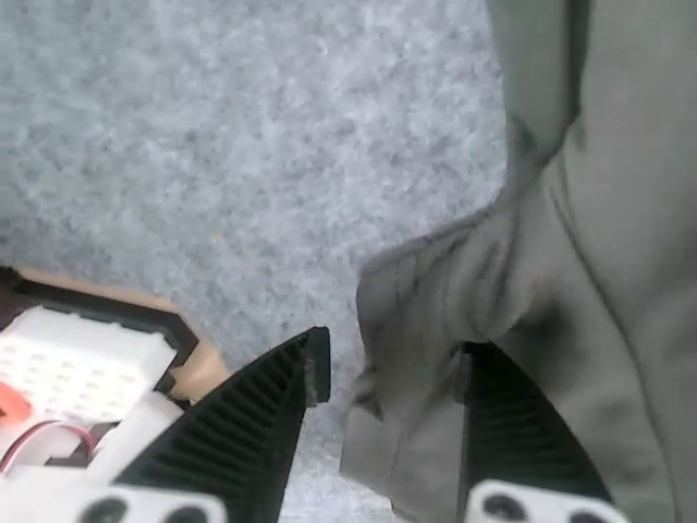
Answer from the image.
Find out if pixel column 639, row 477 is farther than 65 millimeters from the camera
Yes
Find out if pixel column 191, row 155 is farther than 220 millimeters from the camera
No
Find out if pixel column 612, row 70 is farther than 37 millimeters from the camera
Yes
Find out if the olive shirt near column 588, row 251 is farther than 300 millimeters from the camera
No
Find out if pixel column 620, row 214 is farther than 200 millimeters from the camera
No
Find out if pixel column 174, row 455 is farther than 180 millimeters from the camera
No
